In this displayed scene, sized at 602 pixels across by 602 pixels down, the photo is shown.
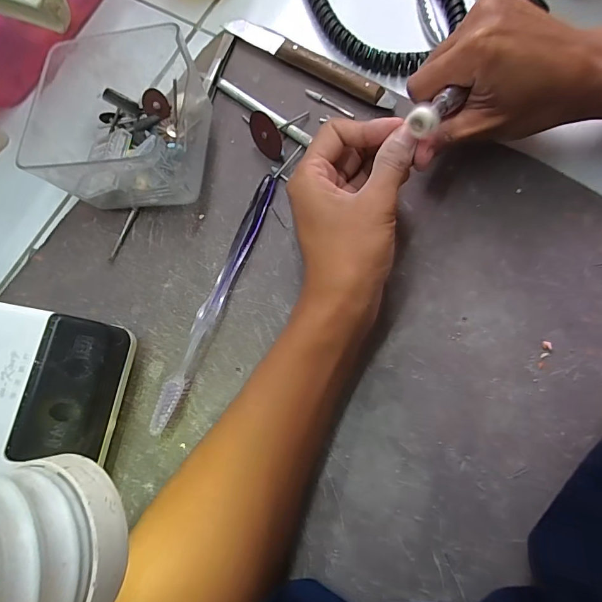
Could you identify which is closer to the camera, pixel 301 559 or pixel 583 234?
pixel 301 559

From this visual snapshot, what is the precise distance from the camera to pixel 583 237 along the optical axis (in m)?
0.28

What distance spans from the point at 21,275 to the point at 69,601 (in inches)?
9.09

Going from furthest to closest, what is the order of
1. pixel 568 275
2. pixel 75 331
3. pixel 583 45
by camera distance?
pixel 568 275 → pixel 583 45 → pixel 75 331

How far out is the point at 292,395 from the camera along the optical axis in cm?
21.6

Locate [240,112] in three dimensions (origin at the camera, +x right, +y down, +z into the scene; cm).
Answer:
(-4.7, -14.8, 31.3)

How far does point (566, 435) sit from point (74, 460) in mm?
274

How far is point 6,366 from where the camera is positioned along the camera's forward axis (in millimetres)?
204

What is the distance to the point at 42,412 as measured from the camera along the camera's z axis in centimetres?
20.3

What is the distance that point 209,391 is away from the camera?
26.4cm

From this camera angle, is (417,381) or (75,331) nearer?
(75,331)

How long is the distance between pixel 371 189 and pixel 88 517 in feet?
0.64

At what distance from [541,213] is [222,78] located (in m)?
0.26

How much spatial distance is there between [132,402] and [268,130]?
208 millimetres

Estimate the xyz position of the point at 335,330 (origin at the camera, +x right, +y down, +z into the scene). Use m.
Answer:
(0.019, 0.016, 0.217)

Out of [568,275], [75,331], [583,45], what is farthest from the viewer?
[568,275]

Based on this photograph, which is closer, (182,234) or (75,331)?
(75,331)

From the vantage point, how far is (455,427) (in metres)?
0.26

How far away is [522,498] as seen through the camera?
244 mm

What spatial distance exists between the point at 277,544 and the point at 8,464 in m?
0.14

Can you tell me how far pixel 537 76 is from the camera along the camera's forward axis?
0.23 meters

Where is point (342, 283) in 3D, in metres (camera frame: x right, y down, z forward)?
(0.023, -0.009, 0.215)

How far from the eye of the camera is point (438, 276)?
27.8cm
